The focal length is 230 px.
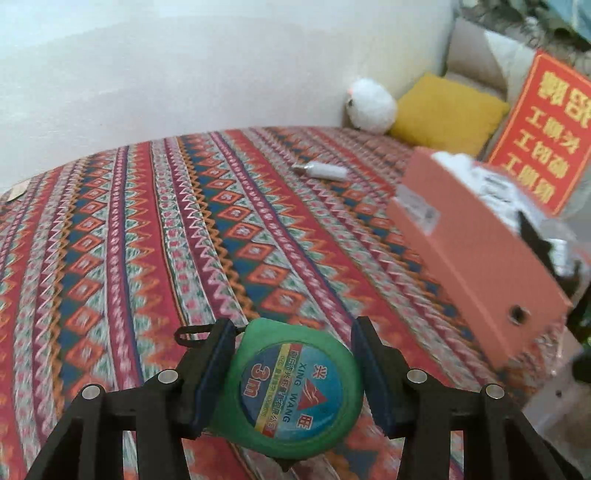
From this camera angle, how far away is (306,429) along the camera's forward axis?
71 mm

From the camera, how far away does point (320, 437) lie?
7.0cm

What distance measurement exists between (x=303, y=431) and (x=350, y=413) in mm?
21

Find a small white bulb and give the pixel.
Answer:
(321, 171)

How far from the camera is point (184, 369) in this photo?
0.069 metres

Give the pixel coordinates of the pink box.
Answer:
(477, 251)

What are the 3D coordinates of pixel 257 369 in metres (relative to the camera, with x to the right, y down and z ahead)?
(-0.016, 0.054, 0.088)

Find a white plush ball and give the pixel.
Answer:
(369, 105)

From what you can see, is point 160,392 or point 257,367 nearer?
point 160,392

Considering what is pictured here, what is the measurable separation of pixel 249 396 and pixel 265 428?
1.6 cm

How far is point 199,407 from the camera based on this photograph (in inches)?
2.19

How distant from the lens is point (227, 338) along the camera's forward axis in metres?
0.093

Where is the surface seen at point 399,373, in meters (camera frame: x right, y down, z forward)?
(0.038, 0.046, 0.067)

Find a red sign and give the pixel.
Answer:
(543, 129)

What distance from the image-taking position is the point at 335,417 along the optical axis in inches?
2.94

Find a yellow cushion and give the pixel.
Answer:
(447, 115)

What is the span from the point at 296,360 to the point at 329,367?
0.015 metres

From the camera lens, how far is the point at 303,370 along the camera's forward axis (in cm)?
8.8

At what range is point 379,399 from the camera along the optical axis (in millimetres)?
62

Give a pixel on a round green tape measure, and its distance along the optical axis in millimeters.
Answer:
(296, 384), 83 millimeters

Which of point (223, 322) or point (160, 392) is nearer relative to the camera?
point (160, 392)
